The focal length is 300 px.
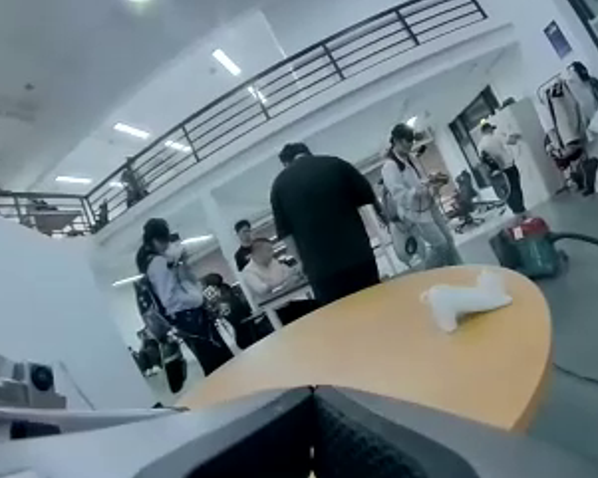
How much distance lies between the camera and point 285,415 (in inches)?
3.39

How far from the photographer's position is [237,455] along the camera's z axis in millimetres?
70

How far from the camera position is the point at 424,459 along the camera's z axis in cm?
5.8

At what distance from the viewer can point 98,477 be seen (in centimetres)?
5.2

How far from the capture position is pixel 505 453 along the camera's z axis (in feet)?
0.174

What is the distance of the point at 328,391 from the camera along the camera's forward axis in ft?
0.315

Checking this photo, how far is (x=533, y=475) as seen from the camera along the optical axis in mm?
44
